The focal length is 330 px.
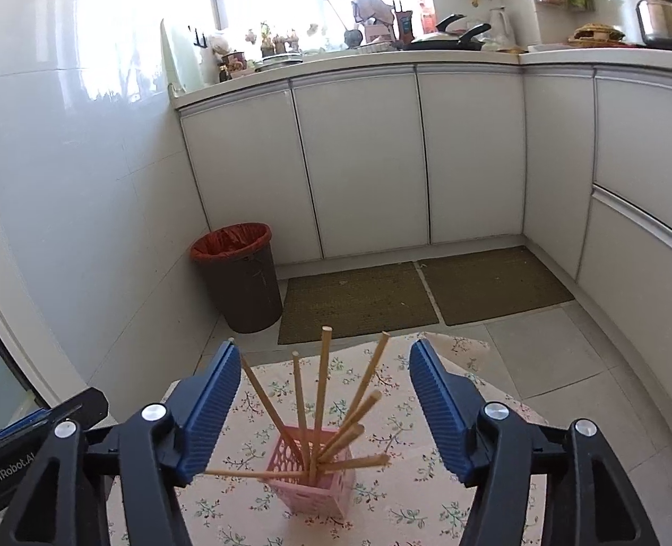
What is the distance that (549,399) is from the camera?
0.625 m

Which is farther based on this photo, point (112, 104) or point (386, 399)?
point (112, 104)

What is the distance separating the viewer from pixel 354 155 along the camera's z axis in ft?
3.366

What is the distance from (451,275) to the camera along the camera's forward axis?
114.5 centimetres

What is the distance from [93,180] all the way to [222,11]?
1.355m

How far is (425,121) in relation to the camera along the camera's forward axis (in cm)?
96.3

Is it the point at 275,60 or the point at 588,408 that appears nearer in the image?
the point at 588,408

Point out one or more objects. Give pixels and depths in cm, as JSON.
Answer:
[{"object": "floral-clothed desk", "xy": [247, 542], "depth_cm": 27.3}]

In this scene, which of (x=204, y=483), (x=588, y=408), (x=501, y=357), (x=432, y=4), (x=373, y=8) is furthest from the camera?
(x=432, y=4)

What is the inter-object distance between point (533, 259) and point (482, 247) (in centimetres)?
22.1

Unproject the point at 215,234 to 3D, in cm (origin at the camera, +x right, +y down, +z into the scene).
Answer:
(-40.8, -13.0, 105.8)

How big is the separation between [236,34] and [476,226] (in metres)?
1.434

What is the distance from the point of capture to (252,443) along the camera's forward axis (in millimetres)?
403

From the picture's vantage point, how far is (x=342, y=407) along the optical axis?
0.438 metres

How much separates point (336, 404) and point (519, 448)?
408mm

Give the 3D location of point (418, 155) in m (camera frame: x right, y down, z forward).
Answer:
(0.278, -0.389, 1.022)

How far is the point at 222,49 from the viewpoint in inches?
48.85

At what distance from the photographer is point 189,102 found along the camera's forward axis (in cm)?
89.3
